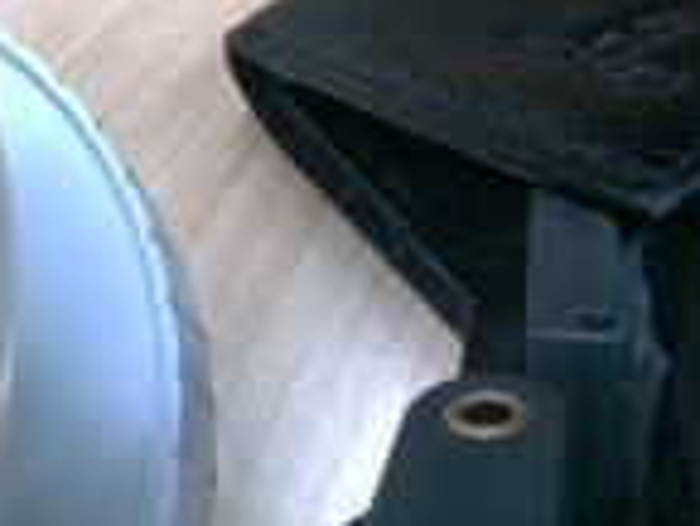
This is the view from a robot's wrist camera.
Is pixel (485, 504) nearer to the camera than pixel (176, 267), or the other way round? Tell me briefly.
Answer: Pixel (485, 504) is nearer.
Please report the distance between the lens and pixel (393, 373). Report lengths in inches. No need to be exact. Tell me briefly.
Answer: 6 inches, roughly.
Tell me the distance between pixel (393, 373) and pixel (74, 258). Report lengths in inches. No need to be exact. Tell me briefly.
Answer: Estimated: 2 inches.
